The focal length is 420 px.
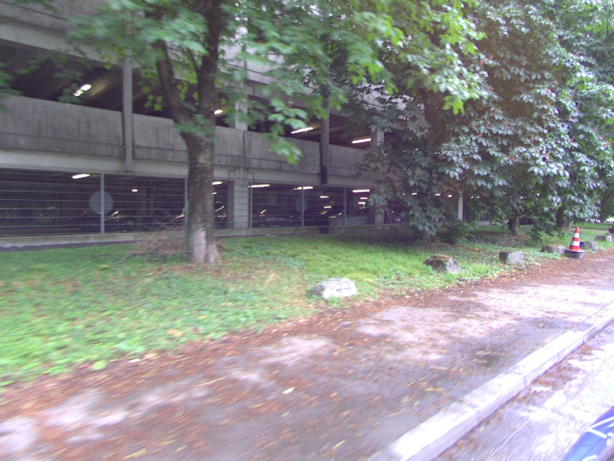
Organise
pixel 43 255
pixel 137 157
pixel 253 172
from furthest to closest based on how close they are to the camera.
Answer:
pixel 253 172 → pixel 137 157 → pixel 43 255

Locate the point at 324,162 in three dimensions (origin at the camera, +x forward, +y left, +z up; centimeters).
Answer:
(1663, -65, 255)

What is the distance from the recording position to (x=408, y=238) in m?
13.6

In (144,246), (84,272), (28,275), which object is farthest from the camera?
(144,246)

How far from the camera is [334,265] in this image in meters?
8.40

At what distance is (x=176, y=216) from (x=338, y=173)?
9.53 m

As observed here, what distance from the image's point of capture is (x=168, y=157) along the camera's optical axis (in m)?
11.8

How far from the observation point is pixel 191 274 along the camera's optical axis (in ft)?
22.6

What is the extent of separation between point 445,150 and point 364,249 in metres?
2.91

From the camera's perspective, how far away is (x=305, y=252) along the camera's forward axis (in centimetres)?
950

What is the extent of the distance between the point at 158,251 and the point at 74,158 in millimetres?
4107

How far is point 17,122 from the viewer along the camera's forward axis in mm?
9044

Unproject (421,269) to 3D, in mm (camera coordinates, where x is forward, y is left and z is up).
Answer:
(9056, -2344, -774)

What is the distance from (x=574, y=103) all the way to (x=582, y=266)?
3898 mm

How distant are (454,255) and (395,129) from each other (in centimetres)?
351

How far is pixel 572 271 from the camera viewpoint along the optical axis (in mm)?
10669

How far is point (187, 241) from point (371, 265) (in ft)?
12.2

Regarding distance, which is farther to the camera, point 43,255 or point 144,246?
point 144,246

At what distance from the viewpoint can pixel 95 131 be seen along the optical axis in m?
10.3

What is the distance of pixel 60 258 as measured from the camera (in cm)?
727

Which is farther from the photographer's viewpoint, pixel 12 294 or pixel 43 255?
pixel 43 255

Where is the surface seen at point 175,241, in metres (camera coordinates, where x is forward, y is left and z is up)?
(8.57, 2.75, -0.22)

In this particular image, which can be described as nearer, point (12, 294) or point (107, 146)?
point (12, 294)
